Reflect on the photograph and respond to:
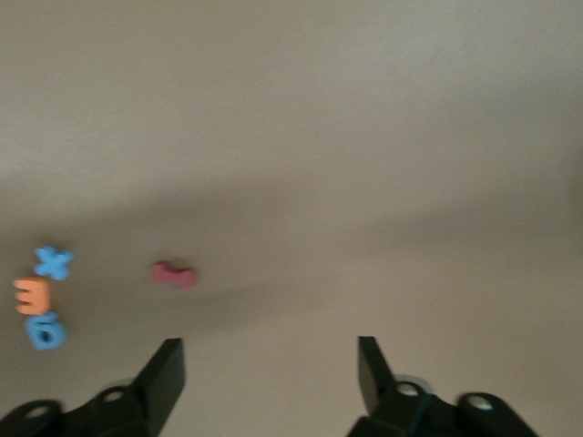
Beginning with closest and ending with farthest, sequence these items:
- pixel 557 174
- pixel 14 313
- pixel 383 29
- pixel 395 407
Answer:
pixel 395 407, pixel 383 29, pixel 557 174, pixel 14 313

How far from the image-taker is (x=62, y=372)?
32.1 centimetres

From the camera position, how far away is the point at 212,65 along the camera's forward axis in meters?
0.26

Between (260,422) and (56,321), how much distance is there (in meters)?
0.21

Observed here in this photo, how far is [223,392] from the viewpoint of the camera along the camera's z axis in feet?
1.07

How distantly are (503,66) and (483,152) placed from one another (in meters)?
0.06

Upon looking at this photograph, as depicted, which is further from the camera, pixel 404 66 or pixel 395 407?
pixel 404 66

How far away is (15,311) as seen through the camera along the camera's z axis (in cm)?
30.5

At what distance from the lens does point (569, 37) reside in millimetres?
251

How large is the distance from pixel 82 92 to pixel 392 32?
9.09 inches

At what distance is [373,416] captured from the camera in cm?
9.2

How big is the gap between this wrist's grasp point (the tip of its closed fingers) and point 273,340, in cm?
15.4

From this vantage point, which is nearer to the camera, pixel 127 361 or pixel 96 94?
pixel 96 94

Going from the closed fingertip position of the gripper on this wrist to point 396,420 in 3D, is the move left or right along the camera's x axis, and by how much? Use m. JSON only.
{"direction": "right", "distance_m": 0.038}

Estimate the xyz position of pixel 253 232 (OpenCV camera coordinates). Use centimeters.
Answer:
(-3.2, 1.0, 28.6)

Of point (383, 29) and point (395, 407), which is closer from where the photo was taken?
point (395, 407)

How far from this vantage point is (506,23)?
0.25 metres

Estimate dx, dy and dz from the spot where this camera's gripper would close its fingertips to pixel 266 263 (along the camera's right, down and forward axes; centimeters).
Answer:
(-1.2, -2.4, 12.9)

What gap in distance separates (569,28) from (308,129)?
198mm

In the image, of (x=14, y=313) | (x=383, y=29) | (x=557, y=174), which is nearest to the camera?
(x=383, y=29)

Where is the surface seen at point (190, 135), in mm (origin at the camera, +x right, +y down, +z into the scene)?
(-78, -64, 267)

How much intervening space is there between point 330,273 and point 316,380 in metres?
0.11

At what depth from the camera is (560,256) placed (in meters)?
0.29

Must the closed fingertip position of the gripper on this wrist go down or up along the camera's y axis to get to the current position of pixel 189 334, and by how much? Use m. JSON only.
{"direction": "down", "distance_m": 0.041}

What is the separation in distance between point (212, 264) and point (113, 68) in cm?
16.6

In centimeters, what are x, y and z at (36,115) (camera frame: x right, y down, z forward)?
(-19.4, -7.9, 26.4)

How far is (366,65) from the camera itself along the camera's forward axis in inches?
10.03
